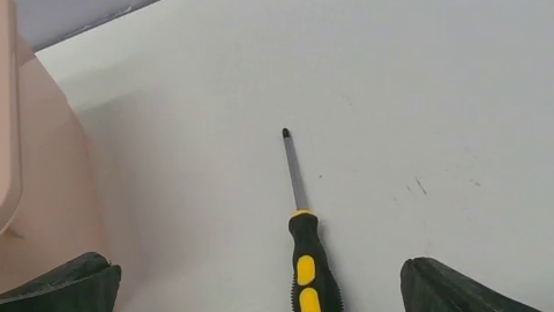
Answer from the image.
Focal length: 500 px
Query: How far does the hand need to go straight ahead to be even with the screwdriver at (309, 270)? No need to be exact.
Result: roughly 82mm
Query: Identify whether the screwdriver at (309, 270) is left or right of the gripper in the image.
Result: right
